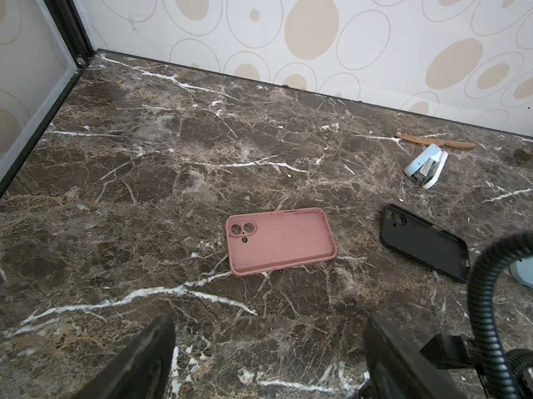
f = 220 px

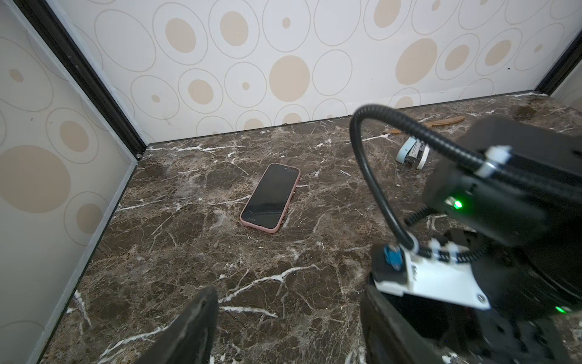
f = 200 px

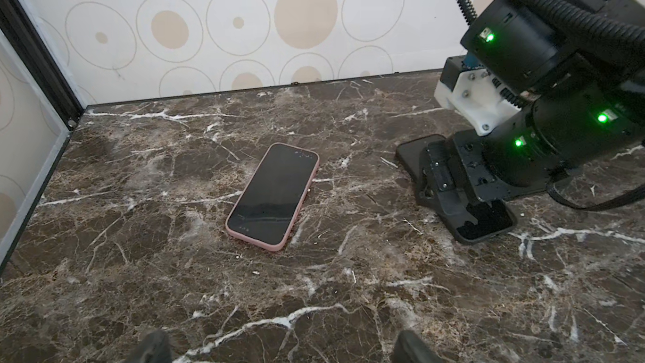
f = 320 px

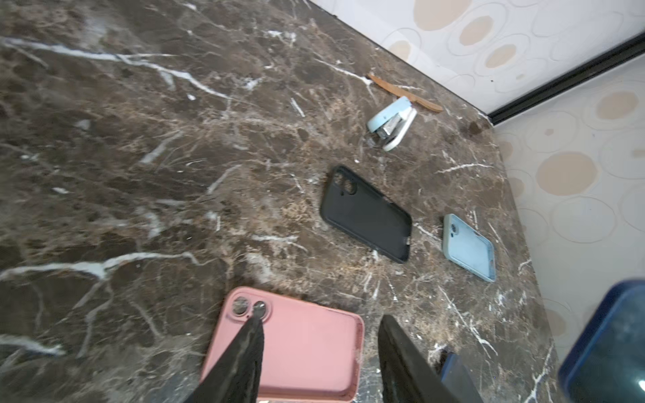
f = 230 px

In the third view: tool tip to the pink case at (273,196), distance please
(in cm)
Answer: The gap is 30.1 centimetres.
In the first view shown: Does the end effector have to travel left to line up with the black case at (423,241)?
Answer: no
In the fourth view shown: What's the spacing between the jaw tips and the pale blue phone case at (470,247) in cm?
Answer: I'd put it at 42.0 centimetres.
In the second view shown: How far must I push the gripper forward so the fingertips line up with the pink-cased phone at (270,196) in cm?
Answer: Something like 27.8 centimetres.
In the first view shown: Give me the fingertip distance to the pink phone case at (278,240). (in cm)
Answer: The pink phone case at (278,240) is 21.7 centimetres away.
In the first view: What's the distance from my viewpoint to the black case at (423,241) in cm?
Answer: Roughly 35.9 centimetres from the viewpoint.
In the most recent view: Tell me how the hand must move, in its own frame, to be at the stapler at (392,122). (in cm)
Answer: Go 11.7 centimetres to the right, 3.3 centimetres up and 30.0 centimetres forward.
